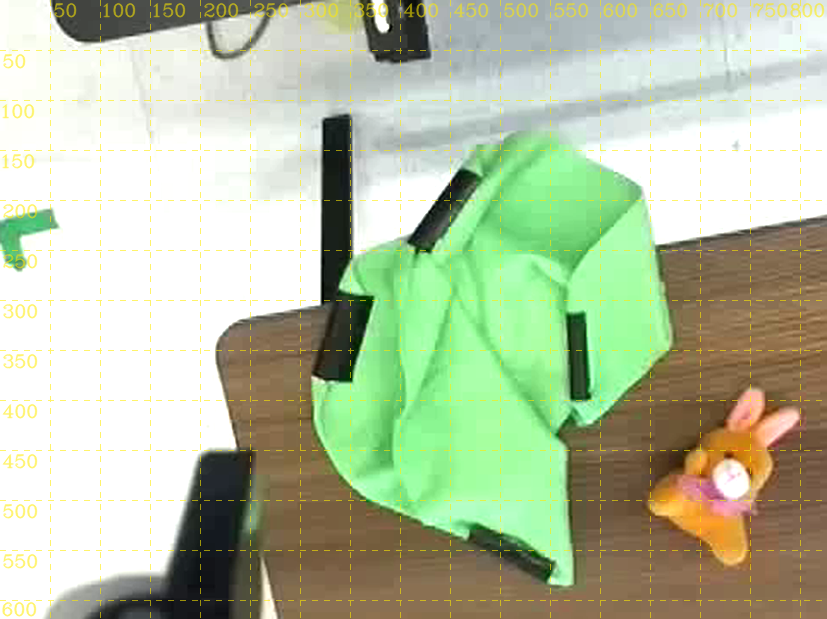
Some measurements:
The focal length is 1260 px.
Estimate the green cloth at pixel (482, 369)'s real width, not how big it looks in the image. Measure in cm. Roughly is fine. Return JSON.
{"answer_cm": 16}
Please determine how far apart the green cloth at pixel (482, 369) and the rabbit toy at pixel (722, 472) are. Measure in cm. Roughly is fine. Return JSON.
{"answer_cm": 13}
